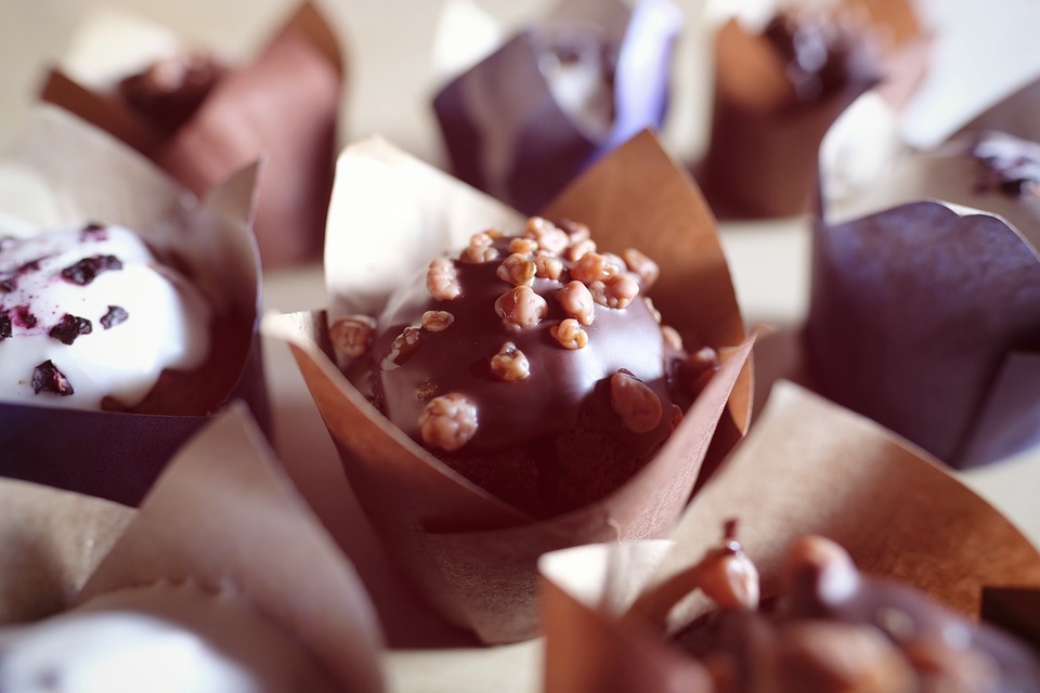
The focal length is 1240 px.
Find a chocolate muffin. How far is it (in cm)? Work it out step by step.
Location: (531, 364)
Edges: (333, 328), (693, 396)
Apparent size = √((693 - 333)² + (396 - 328)²) = 366 px
True size ≈ 6.6 cm
Distance = focal length · true size / apparent size = 1240 · 6.6 / 366 = 22.4 cm
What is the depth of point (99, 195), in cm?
28.9
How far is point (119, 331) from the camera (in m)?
0.242
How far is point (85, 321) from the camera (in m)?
0.239
